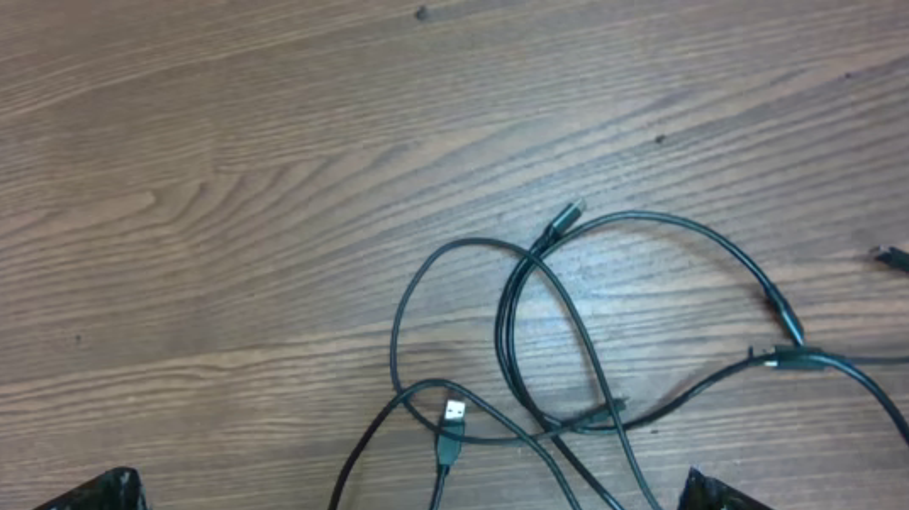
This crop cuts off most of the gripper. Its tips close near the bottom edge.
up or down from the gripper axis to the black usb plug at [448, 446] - Down.
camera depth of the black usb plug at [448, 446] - 35cm.
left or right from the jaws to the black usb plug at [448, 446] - Right.
